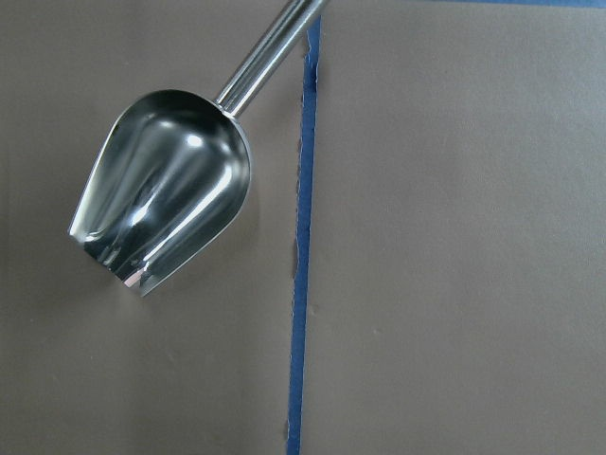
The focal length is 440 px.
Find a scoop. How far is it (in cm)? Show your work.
Position in the image: (169, 182)
Edge pixels: (134, 103), (249, 154)
Span in pixels = √((249 - 134)² + (154 - 103)²) = 126 px
Actual span ≈ 7.9 cm
Distance = focal length × actual span / span in pixels = 440 × 7.9 / 126 = 27.6 cm
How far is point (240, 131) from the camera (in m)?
0.28
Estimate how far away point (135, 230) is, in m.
0.30
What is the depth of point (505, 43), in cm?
30.9
